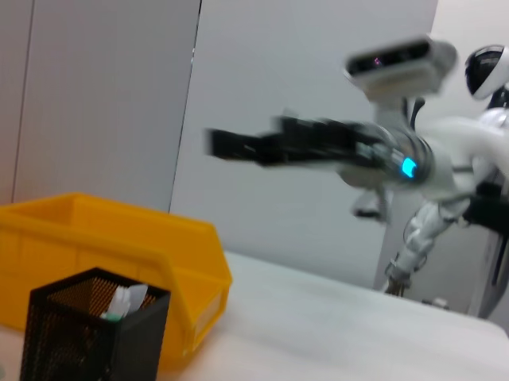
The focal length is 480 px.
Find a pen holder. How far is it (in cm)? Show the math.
Position in the image: (73, 344)
Edge pixels: (27, 324), (165, 324)
Apparent span = 165 - 27 = 138 px
Physical span: about 9.5 cm
Depth = focal length * physical span / apparent span = 480 * 9.5 / 138 = 33.0 cm
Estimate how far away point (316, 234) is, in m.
0.884
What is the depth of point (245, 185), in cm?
90.5
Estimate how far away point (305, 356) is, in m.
0.544
